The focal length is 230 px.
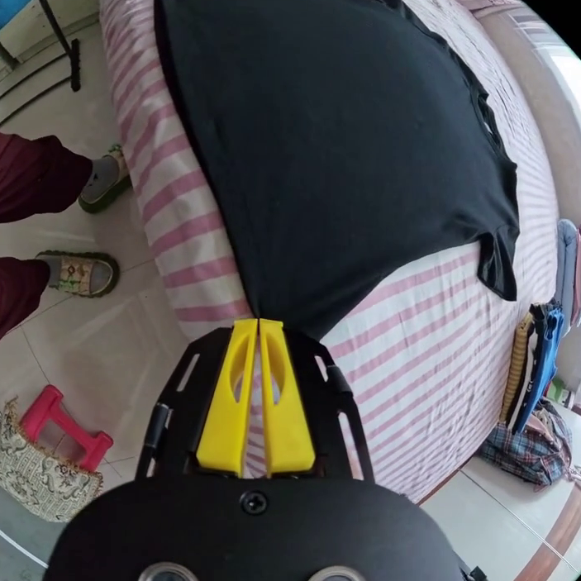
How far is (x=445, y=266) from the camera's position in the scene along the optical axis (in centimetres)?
30.3

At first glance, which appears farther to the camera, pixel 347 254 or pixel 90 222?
pixel 90 222

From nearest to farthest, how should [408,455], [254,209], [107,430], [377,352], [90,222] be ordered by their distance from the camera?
[254,209], [377,352], [408,455], [90,222], [107,430]

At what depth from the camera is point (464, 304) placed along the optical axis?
33.1 cm

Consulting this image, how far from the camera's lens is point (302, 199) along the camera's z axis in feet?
0.644

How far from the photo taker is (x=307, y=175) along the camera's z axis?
196mm

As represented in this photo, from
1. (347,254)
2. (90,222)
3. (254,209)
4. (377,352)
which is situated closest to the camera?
(254,209)

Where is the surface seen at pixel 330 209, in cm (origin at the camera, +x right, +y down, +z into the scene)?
(3.7, -7.4, 20.8)

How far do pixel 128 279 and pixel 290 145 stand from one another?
0.727 m

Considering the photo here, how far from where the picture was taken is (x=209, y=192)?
168 millimetres

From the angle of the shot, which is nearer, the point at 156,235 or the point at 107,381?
the point at 156,235

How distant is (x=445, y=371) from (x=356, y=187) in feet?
1.048

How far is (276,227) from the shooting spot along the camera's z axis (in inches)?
7.45

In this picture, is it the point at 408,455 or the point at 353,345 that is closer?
the point at 353,345

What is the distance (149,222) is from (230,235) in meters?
0.098

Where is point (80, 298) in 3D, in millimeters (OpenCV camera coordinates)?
(-728, 2, 600)

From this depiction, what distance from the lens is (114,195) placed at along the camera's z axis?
0.581m

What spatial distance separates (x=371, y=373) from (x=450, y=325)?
0.175m

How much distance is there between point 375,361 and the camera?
0.836 feet

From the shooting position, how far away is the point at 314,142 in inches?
7.71

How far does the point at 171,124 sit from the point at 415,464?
63.7 centimetres

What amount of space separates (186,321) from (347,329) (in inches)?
6.45

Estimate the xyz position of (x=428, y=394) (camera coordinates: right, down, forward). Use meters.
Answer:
(0.230, 0.157, 0.318)
